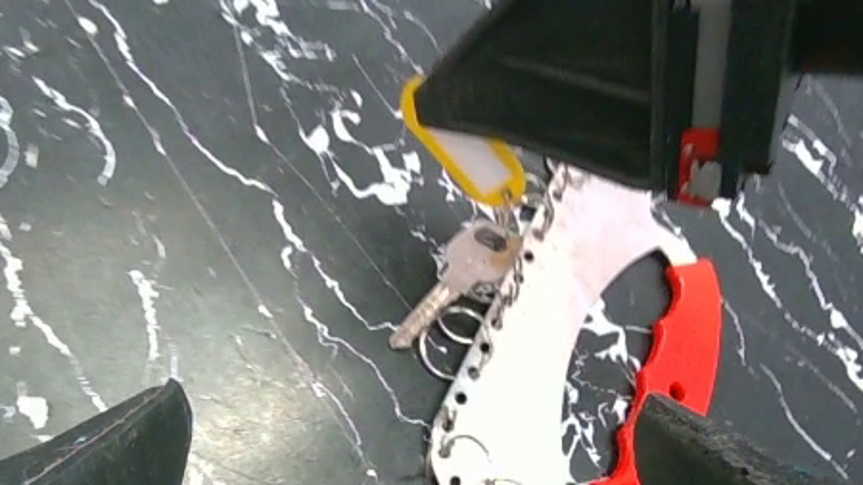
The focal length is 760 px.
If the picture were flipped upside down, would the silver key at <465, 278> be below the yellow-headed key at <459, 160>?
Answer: No.
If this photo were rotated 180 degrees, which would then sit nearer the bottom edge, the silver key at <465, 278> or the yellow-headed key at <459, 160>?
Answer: The yellow-headed key.
